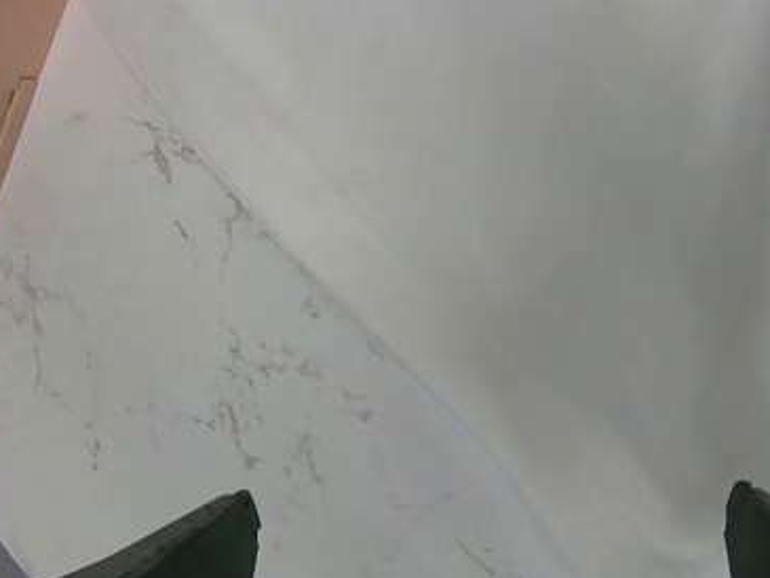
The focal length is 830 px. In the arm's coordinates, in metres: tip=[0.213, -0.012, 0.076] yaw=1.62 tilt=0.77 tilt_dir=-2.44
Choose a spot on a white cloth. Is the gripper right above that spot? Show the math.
White cloth: at (676, 176)
Going straight down, the gripper lands at: (628, 412)
Error right in the image ≈ 0.010 m
Error up in the image ≈ 0.057 m
Image right, in the arm's axes = (cos(yaw), sin(yaw)) = (cos(1.62), sin(1.62)) = (-0.049, 0.999)
Image up, in the arm's axes = (-sin(yaw), cos(yaw)) = (-0.999, -0.049)
Move = error right × image right + error up × image up = 0.010 × (-0.049, 0.999) + 0.057 × (-0.999, -0.049) = (-0.057, 0.007) m
Goal = tip + move = (0.213, -0.012) + (-0.057, 0.007) = (0.156, -0.005) m
Length of the move = √((-0.057)² + 0.007²) = 0.057 m
Lined up (within 0.02 m)? 0.057 ≥ 0.02, so no
